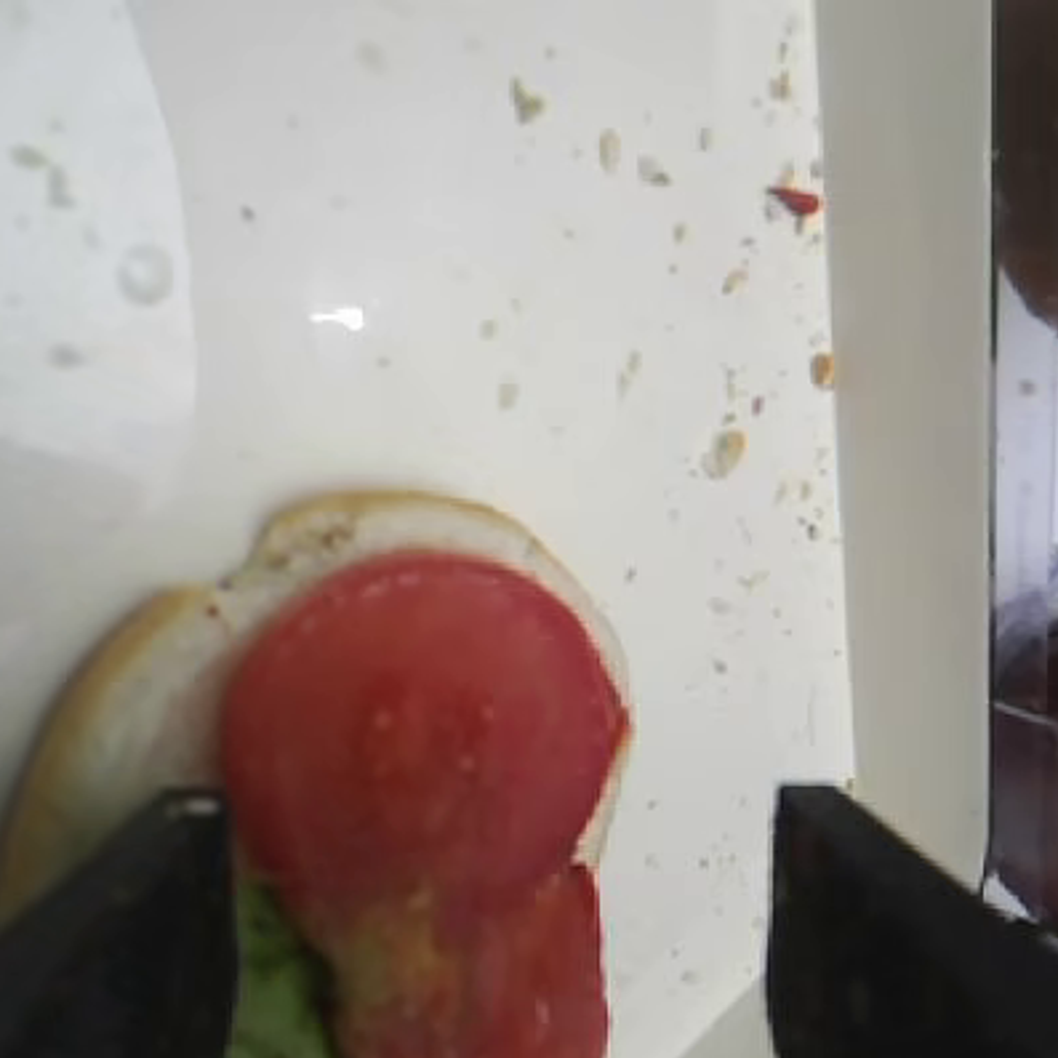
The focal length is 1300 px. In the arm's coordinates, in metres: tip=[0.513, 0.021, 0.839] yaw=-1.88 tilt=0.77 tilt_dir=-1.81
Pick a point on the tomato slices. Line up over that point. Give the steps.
Tomato slices: at (427, 800)
Going straight down, the gripper lands at: (339, 790)
Error right in the picture ≈ 0.010 m
Error up in the picture ≈ -0.004 m
Picture right, in the arm's axes = (cos(yaw), sin(yaw)) = (cos(-1.88), sin(-1.88)) = (-0.304, -0.953)
Picture up, in the arm's axes = (-sin(yaw), cos(yaw)) = (0.953, -0.304)
Move = error right × picture right + error up × picture up = 0.010 × (-0.304, -0.953) + (-0.004) × (0.953, -0.304) = (-0.007, -0.008) m
Goal = tip + move = (0.513, 0.021) + (-0.007, -0.008) = (0.506, 0.013) m
Distance to move = √((-0.007)² + (-0.008)²) = 0.011 m
Already lined up (within 0.02 m)? 0.011 < 0.02, so yes
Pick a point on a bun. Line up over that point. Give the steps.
Bun: at (121, 734)
Going straight down, the gripper lands at: (339, 790)
Error right in the picture ≈ -0.017 m
Error up in the picture ≈ 0.008 m
Picture right, in the arm's axes = (cos(yaw), sin(yaw)) = (cos(-1.88), sin(-1.88)) = (-0.304, -0.953)
Picture up, in the arm's axes = (-sin(yaw), cos(yaw)) = (0.953, -0.304)
Move = error right × picture right + error up × picture up = -0.017 × (-0.304, -0.953) + 0.008 × (0.953, -0.304) = (0.013, 0.014) m
Goal = tip + move = (0.513, 0.021) + (0.013, 0.014) = (0.526, 0.035) m
Distance to move = √(0.013² + 0.014²) = 0.019 m
Already lined up (within 0.02 m)? 0.019 < 0.02, so yes
